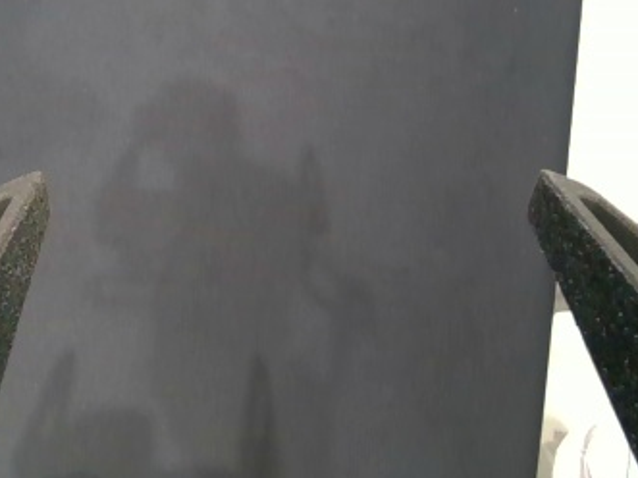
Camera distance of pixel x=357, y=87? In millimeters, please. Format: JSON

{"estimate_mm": 405}

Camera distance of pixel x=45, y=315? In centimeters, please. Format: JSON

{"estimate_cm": 31}

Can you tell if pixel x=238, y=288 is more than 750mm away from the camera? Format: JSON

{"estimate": false}

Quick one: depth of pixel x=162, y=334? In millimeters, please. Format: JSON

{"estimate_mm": 333}

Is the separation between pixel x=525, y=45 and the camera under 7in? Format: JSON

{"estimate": false}

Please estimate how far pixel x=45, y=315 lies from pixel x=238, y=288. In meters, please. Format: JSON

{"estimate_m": 0.11}

